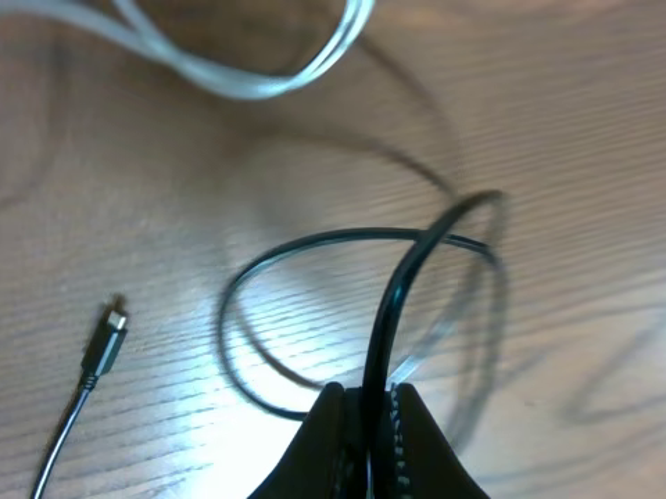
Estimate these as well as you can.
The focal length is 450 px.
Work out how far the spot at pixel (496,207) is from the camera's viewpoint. The camera is 22.8 cm from the spot at pixel (496,207).
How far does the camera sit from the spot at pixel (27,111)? 18.0 cm, roughly.
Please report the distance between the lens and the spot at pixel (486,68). The spot at pixel (486,68) sits about 21.6 cm away.
